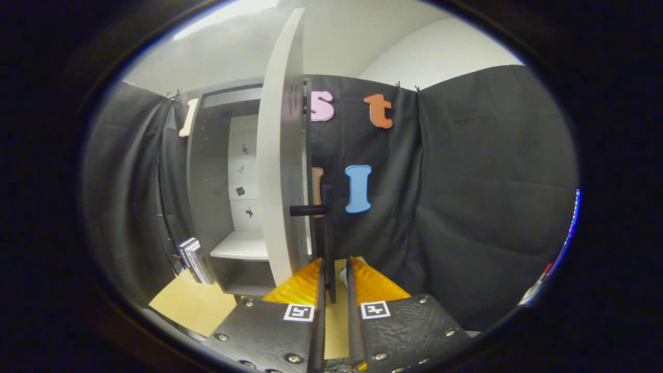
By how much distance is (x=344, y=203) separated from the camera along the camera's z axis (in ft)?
3.27

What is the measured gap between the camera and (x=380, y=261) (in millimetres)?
1120

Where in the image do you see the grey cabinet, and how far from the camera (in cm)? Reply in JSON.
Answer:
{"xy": [207, 197], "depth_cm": 49.4}

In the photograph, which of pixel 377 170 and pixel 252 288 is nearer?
pixel 252 288

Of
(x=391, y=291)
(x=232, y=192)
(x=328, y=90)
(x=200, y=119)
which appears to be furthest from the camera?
(x=328, y=90)

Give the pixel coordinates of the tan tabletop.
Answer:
[191,306]

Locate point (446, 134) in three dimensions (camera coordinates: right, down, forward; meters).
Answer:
(0.673, -0.405, 0.804)

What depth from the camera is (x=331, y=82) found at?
0.86 meters

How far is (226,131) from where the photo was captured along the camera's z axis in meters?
0.62

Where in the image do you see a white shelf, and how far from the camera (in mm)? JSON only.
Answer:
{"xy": [241, 246], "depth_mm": 539}

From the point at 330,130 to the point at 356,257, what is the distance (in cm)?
94.5

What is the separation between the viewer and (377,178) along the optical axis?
101.4 cm

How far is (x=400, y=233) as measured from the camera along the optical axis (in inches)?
43.89

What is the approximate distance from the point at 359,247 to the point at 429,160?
80.9cm

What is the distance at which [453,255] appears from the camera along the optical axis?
0.77 m

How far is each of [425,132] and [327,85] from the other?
2.415ft

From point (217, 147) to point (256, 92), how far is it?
0.31 m

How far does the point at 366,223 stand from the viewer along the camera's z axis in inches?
41.01

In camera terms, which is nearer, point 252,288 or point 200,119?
point 200,119

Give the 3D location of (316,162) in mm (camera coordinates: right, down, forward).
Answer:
(-101, -193, 931)
